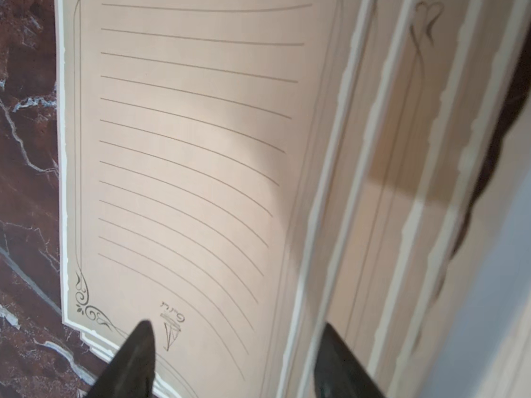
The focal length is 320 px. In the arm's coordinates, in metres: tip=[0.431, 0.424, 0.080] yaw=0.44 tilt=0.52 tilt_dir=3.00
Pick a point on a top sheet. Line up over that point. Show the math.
Top sheet: at (190, 122)
Spot straight below the gripper: (290, 246)
Error right in the picture ≈ -0.054 m
Error up in the picture ≈ 0.052 m
Picture right, in the arm's axes = (cos(yaw), sin(yaw)) = (cos(0.44), sin(0.44)) = (0.905, 0.426)
Picture up, in the arm's axes = (-sin(yaw), cos(yaw)) = (-0.426, 0.905)
Move = error right · picture right + error up · picture up = -0.054 · (0.905, 0.426) + 0.052 · (-0.426, 0.905) = (-0.071, 0.024) m
Target = tip + move = (0.431, 0.424) + (-0.071, 0.024) = (0.360, 0.448) m
Distance to move = √((-0.071)² + 0.024²) = 0.075 m
Lined up before moving (within 0.02 m)? 0.075 ≥ 0.02, so no
